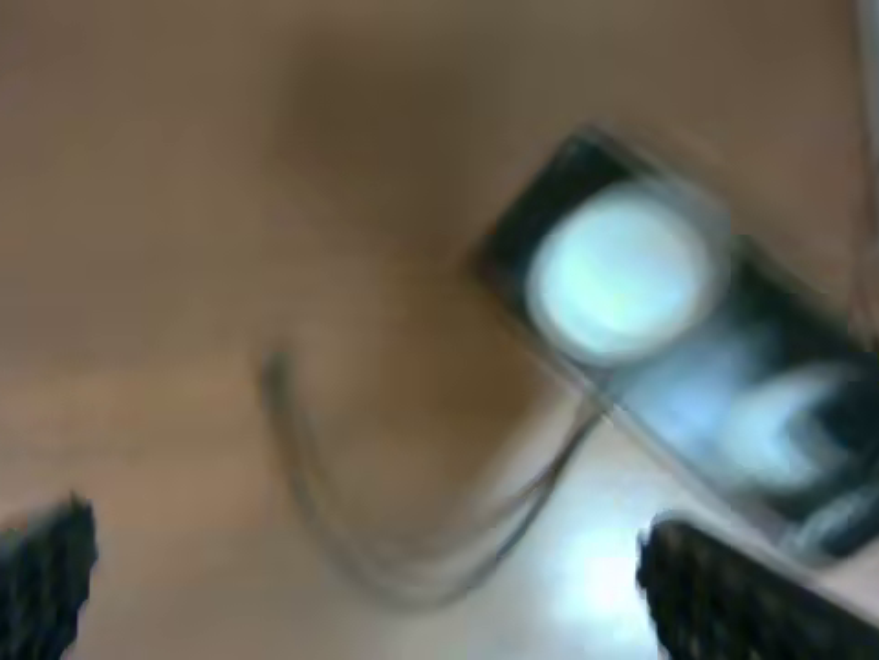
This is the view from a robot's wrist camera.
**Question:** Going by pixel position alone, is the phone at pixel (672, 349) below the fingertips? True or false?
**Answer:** False

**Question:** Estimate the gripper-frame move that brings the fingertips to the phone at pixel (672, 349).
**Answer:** 10.3 centimeters right / 2.4 centimeters down / 11.2 centimeters forward

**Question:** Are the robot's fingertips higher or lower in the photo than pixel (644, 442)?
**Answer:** Lower

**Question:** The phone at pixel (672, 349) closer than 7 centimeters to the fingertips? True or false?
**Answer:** False

